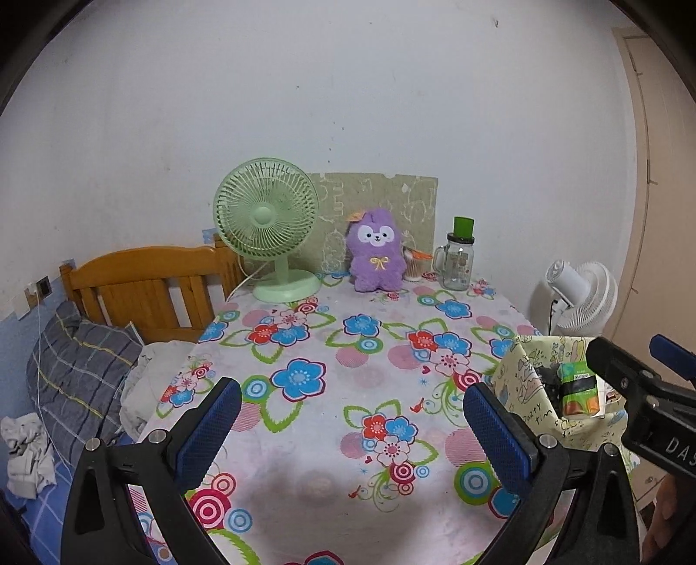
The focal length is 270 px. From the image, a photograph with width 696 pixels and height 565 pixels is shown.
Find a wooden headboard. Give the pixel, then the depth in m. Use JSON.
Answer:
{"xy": [144, 286], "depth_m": 0.733}

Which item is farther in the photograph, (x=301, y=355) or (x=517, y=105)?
(x=517, y=105)

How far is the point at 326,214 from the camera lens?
72.1 cm

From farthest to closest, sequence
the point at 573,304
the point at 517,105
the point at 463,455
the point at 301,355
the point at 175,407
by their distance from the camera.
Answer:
the point at 573,304, the point at 517,105, the point at 301,355, the point at 175,407, the point at 463,455

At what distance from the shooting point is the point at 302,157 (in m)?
0.640

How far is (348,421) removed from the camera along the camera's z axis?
32.3 cm

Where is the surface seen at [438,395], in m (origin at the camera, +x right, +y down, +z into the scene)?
(0.128, 0.133, 0.360)

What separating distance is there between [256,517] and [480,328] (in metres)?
0.511

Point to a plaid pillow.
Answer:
(73,368)

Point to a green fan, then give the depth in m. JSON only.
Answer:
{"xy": [268, 226], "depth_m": 0.494}

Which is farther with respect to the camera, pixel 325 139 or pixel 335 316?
pixel 325 139

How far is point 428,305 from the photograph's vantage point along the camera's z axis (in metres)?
0.604

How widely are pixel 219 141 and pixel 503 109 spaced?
86.0 centimetres

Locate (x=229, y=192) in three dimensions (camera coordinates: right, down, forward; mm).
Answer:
(-241, -221, 459)

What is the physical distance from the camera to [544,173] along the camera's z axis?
2.141ft

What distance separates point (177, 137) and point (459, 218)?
33.20 inches

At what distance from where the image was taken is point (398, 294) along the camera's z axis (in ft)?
2.156

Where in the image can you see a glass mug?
[457, 260]

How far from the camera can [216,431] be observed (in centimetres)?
8.4

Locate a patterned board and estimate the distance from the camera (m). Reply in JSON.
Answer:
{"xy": [382, 209], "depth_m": 0.709}

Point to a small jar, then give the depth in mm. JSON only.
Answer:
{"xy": [412, 267], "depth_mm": 713}

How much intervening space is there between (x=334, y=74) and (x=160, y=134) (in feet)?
1.820

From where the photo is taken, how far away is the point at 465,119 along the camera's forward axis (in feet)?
1.941
